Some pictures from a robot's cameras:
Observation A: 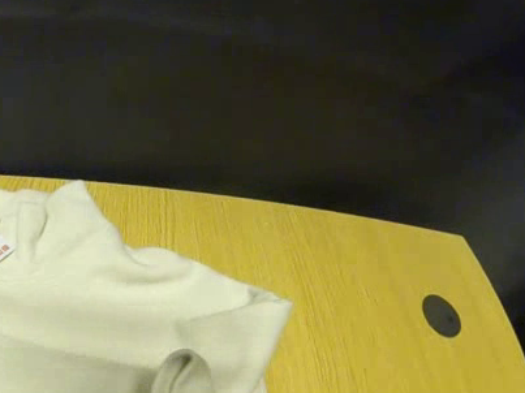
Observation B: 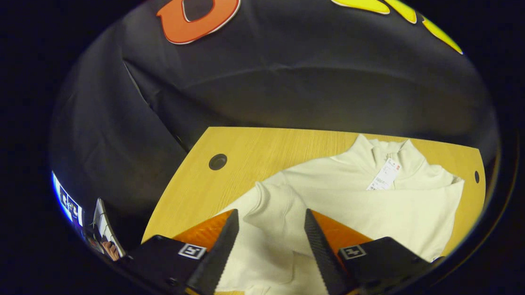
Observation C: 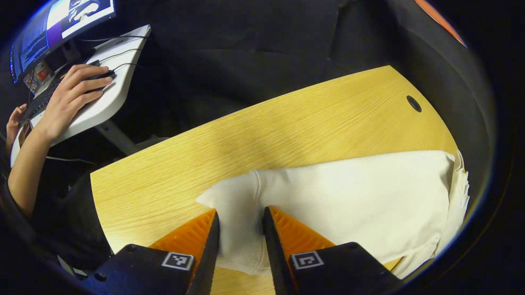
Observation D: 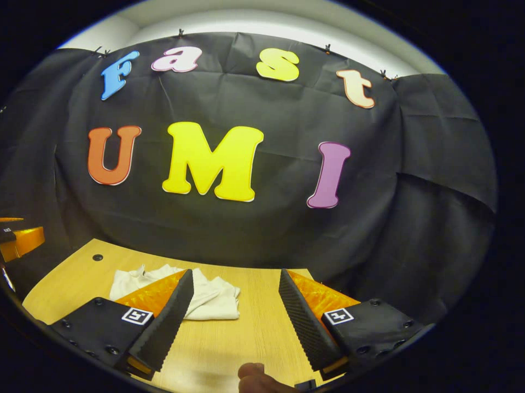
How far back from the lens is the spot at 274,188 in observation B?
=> 285 millimeters
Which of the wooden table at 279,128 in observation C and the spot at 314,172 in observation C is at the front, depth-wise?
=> the spot at 314,172 in observation C
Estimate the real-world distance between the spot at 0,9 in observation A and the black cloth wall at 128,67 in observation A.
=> 108 millimeters
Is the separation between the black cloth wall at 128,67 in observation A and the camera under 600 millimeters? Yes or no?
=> yes
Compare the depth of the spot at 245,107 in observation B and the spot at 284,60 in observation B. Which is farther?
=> the spot at 245,107 in observation B
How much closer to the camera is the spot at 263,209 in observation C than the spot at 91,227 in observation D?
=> 388 millimeters
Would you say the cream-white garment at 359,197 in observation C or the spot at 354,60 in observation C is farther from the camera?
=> the spot at 354,60 in observation C
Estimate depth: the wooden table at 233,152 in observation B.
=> 401 millimeters
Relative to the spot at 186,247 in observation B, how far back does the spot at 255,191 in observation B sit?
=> 226 millimeters
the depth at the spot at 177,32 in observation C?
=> 433 millimeters
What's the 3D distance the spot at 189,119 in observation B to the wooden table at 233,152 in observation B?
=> 264 millimeters
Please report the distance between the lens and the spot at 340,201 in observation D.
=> 674 millimeters
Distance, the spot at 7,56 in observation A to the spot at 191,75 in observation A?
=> 133 millimeters
